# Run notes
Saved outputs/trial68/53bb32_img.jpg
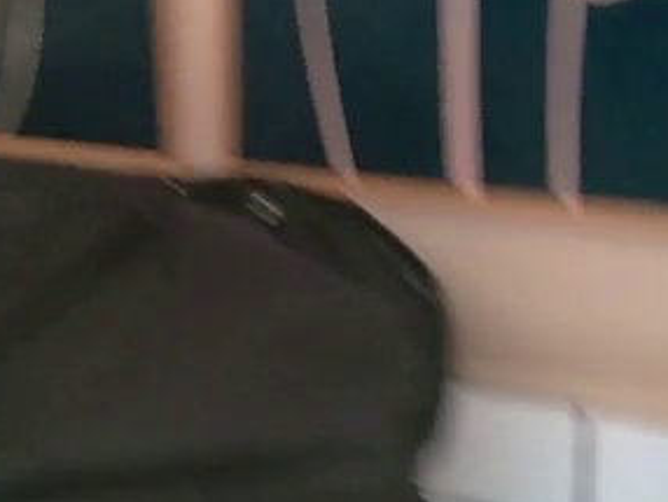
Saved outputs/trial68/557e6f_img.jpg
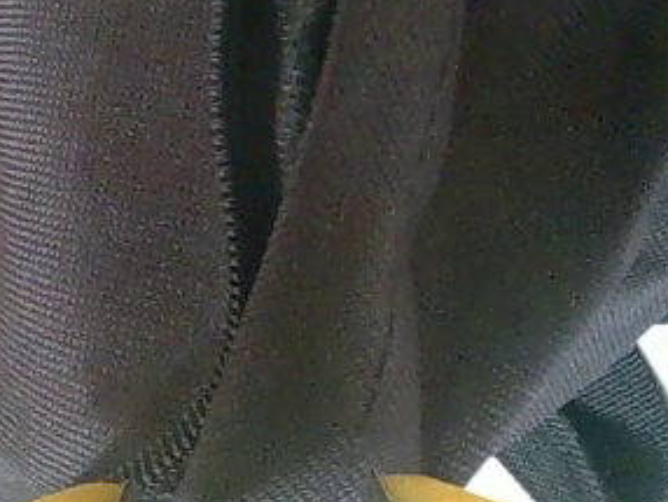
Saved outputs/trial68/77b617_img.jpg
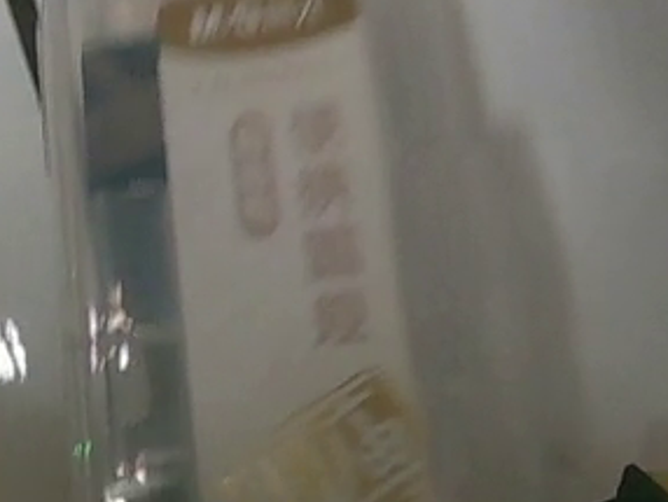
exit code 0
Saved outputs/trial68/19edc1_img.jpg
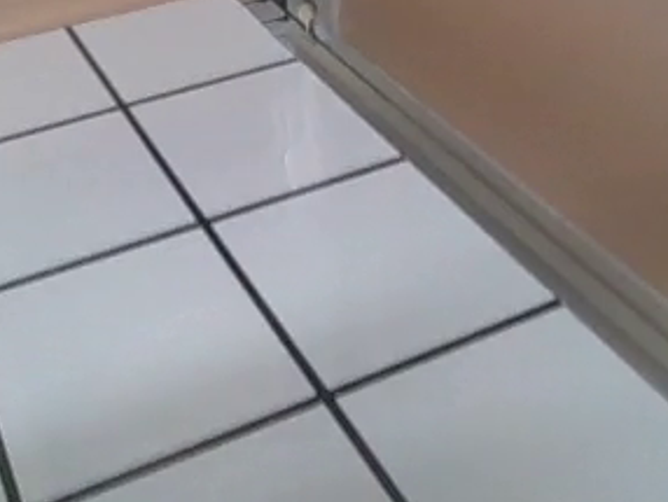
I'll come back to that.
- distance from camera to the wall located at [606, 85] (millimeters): 393
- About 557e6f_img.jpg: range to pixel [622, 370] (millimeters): 192
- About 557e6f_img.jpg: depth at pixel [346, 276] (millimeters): 99
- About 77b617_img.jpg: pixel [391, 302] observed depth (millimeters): 96
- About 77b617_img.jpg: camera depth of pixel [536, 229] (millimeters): 111
